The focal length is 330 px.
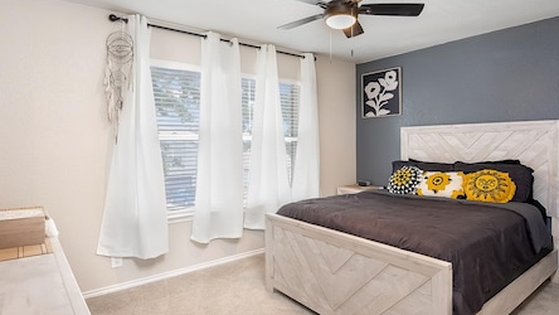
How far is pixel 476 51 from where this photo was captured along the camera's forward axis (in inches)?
135

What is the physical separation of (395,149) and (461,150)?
2.76ft

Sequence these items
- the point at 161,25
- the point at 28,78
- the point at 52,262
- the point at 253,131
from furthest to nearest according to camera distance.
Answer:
the point at 253,131, the point at 161,25, the point at 28,78, the point at 52,262

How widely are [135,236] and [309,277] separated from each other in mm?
1571

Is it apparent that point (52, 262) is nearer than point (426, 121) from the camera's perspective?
Yes

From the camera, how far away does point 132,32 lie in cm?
292

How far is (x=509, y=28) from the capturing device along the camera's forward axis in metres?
3.18

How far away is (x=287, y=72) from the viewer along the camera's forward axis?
158 inches

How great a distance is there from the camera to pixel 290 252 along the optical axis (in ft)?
8.62

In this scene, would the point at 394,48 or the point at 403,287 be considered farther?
the point at 394,48

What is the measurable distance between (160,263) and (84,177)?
1.03m

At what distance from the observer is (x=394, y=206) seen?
2.80m

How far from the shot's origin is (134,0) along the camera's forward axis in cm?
269

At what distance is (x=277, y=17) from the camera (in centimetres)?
297

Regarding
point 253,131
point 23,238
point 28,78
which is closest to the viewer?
point 23,238

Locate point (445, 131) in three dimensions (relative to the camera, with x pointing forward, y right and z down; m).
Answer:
(3.67, 1.87, -0.29)

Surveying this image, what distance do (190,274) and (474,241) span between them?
2504 mm

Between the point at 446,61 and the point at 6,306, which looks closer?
the point at 6,306

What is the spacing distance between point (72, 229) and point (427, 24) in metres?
3.65

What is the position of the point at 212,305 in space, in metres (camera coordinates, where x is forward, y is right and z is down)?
(2.66, -0.52, 1.16)

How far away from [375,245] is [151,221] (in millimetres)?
2001

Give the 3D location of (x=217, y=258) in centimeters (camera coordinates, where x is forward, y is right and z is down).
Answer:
(353, -64, 105)

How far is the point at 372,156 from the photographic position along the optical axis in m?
4.54
